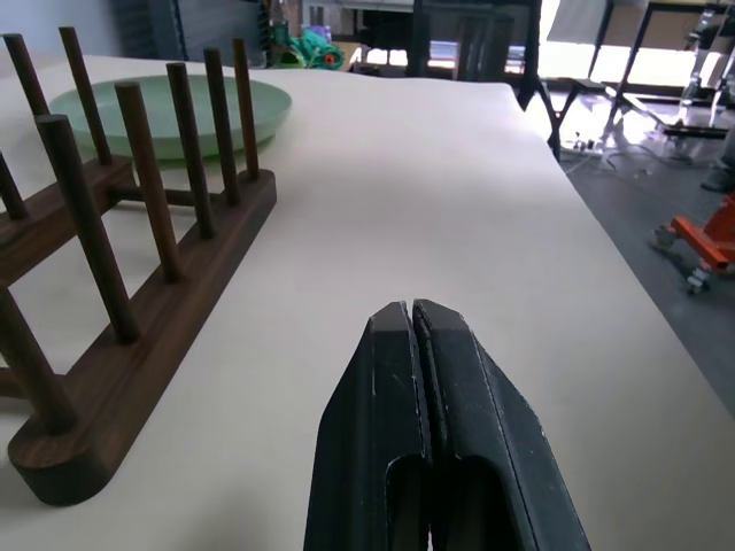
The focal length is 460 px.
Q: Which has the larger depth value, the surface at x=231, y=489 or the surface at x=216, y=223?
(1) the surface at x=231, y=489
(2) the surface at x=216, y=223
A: (2) the surface at x=216, y=223
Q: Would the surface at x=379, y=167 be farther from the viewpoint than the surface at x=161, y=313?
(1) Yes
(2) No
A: (1) Yes
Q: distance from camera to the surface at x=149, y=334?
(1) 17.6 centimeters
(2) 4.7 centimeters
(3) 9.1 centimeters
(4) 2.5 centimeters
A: (1) 17.6 centimeters
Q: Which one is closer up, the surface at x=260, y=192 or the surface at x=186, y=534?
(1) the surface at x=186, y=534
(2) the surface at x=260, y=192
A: (1) the surface at x=186, y=534
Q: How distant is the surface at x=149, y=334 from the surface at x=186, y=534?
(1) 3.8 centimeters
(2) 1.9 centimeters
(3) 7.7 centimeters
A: (3) 7.7 centimeters
